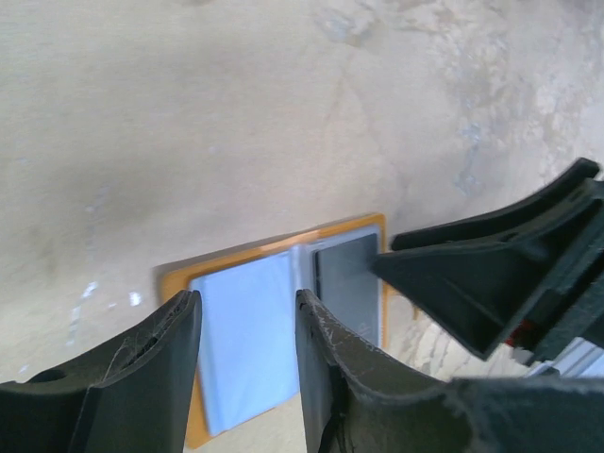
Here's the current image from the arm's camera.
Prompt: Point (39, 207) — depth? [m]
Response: 0.155 m

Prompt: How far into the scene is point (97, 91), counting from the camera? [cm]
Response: 16.2 cm

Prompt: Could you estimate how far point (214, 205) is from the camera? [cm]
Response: 20.4 cm

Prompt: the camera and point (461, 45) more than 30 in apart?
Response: no

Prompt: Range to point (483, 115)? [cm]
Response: 34.0 cm

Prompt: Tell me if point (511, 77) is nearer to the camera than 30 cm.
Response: no

